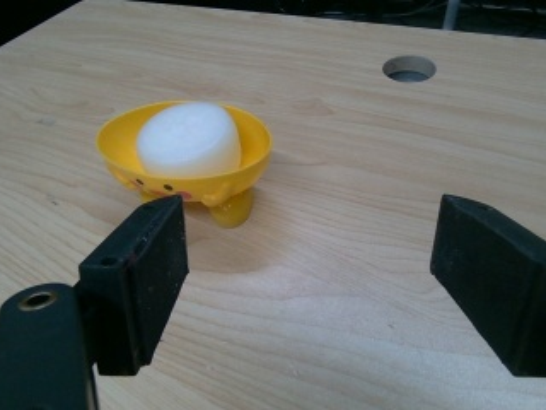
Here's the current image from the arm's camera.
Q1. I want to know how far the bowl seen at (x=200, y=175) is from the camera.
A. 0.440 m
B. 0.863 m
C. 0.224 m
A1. C

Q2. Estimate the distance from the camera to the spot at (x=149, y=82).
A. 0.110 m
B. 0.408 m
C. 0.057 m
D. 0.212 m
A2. B

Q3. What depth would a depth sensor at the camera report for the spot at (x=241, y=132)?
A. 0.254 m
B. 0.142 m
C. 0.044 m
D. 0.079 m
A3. A

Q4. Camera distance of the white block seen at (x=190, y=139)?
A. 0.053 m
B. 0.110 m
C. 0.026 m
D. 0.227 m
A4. D

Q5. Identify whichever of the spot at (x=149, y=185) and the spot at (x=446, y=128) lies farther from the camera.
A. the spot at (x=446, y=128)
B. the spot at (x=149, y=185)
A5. A

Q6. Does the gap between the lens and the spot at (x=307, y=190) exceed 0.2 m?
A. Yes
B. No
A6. A

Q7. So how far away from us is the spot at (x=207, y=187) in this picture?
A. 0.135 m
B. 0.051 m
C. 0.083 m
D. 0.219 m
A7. D

